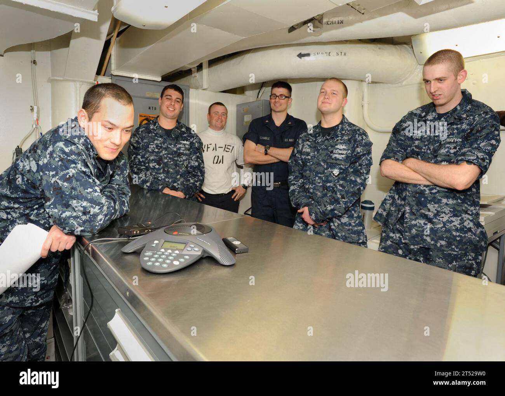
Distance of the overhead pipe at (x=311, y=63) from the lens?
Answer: approximately 3.00 metres
